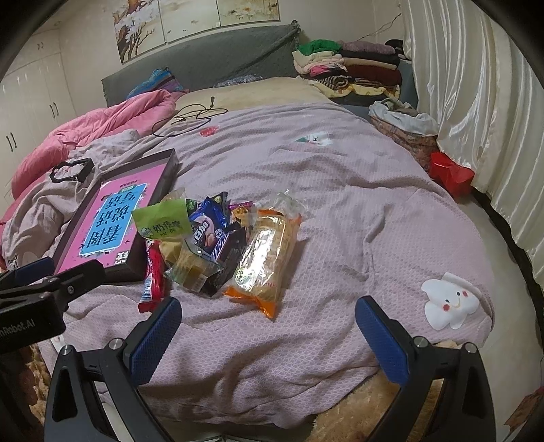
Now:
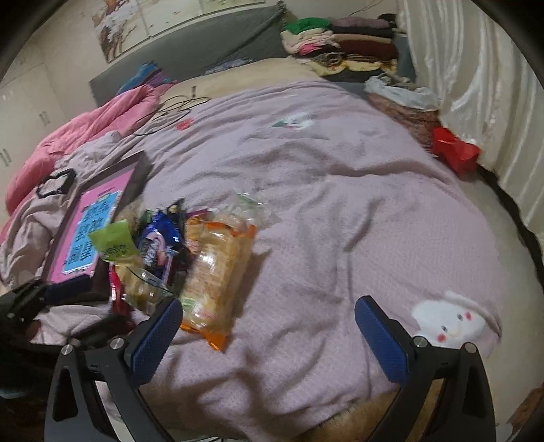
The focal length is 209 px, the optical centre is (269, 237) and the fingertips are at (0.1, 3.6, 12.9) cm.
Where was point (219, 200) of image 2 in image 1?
[260, 197]
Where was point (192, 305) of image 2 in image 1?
[249, 275]
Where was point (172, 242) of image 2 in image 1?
[221, 226]
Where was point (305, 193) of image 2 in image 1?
[333, 197]
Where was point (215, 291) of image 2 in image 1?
[273, 262]
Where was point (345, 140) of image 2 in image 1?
[361, 158]
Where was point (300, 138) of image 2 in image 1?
[324, 153]
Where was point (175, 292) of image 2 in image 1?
[227, 268]
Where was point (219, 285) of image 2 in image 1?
[277, 258]
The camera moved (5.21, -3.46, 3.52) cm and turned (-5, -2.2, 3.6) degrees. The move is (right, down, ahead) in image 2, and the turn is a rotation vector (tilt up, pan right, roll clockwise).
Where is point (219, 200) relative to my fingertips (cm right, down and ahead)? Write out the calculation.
Same point in image 1: (260, 197)
Lens distortion: small
Without the rotation = (260, 197) rotated by (5, 2.2, -3.6) degrees = (265, 178)
Parallax in x = 265 − 219 = 46 px
Pixels from centre = 265 − 269 = -4 px
Depth = (focal length × move right − pixels from centre × move ahead) ÷ parallax = (209 × 5.21 − (-4) × 3.52) ÷ 46 = (1088.89 − (-14.08)) ÷ 46 = 1102.97 ÷ 46 = 24.0 cm
Right of the camera ≈ -5.9 cm
Down from the camera ≈ -4.4 cm
From the fingertips = (right, down, depth) − fingertips = (-5.9, -4.4, 24.0) − (0.1, 3.6, 12.9) = (-6.0, -8.0, 11.1) cm
Is that point where the fingertips would close? no
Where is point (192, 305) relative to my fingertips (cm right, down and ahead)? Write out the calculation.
Same point in image 1: (249, 275)
Lens distortion: too large to triangulate
Depth by eye ≈ 15.1 cm
Right of the camera ≈ -6.1 cm
Down from the camera ≈ 5.3 cm
From the fingertips = (right, down, depth) − fingertips = (-6.1, 5.3, 15.1) − (0.1, 3.6, 12.9) = (-6.2, 1.7, 2.2) cm
Is that point where the fingertips would close? no
